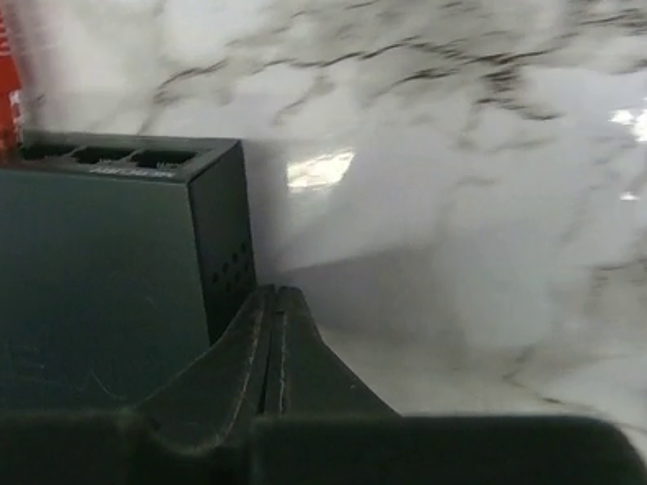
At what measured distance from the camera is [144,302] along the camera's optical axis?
0.429 ft

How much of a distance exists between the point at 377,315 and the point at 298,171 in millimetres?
37

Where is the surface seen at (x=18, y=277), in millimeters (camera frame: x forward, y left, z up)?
(137, 66, -8)

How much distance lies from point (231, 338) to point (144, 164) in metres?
0.05

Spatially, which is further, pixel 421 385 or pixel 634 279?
pixel 421 385

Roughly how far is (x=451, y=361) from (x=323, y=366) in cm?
5.8

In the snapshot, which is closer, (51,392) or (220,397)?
(220,397)

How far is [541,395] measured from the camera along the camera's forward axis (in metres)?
0.14

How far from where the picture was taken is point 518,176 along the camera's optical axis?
0.403ft

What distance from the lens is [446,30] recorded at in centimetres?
11.5

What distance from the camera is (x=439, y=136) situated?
12.4 centimetres

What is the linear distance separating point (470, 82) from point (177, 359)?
8.1 centimetres

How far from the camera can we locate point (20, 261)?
135mm

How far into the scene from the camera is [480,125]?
0.396 ft

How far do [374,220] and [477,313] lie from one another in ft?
0.10

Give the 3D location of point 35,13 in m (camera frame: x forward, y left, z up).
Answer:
(0.138, 0.064, 0.050)

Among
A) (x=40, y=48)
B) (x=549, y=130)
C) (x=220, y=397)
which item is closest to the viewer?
(x=220, y=397)

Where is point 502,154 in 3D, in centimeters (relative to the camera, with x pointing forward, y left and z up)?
(12.2, -3.4, 1.7)

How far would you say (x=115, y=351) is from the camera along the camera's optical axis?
0.14 metres

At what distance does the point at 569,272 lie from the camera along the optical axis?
129 millimetres

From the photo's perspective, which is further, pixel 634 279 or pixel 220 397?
pixel 634 279

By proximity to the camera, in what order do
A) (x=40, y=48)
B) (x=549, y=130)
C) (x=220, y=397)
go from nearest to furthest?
1. (x=220, y=397)
2. (x=549, y=130)
3. (x=40, y=48)
